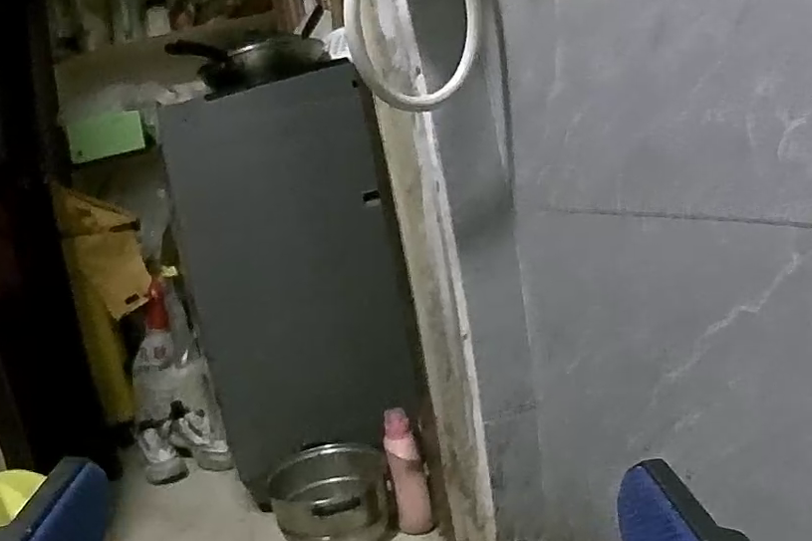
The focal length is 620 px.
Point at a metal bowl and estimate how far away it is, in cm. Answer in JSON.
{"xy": [331, 494], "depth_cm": 103.6}
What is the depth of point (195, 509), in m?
1.271
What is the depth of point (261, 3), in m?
1.905
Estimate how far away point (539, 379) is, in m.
0.832
